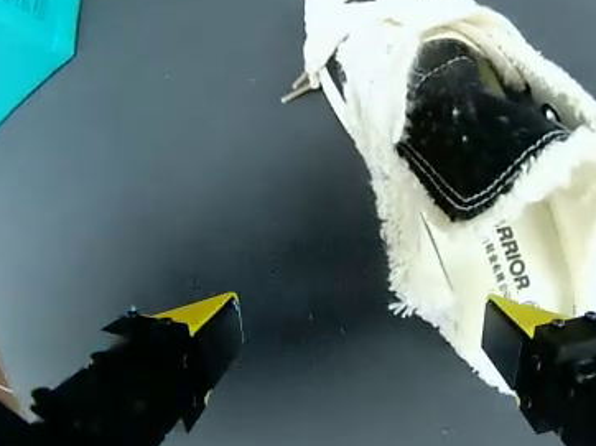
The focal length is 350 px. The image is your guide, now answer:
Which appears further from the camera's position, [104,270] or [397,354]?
[104,270]

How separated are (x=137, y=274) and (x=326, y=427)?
0.171 m

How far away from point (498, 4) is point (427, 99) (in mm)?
142

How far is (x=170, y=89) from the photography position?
22.4cm

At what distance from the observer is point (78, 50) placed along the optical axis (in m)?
0.255

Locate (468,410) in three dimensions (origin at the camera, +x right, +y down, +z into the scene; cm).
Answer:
(10.4, 12.9, 18.6)

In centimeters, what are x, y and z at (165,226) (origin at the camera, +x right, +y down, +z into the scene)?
(-9.2, 0.4, 23.0)

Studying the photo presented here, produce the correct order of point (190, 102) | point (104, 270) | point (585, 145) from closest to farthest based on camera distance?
point (585, 145)
point (190, 102)
point (104, 270)

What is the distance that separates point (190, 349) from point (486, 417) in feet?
0.670

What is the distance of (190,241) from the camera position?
0.740 feet

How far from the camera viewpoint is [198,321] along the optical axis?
0.093 meters

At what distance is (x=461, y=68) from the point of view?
9.9cm

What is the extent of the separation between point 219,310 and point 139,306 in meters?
0.177

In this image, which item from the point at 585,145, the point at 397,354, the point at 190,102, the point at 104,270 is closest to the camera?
the point at 585,145

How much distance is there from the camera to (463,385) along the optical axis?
186 millimetres

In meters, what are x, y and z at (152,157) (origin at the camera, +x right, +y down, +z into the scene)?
(-0.105, -0.043, 0.231)

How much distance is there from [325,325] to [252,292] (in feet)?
0.160

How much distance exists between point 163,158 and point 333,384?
0.610 ft

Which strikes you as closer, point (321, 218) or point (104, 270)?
point (321, 218)

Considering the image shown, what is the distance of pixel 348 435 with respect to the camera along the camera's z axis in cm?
20.8

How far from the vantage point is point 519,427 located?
0.581ft

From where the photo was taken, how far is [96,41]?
0.247m

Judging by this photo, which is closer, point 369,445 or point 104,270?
point 369,445
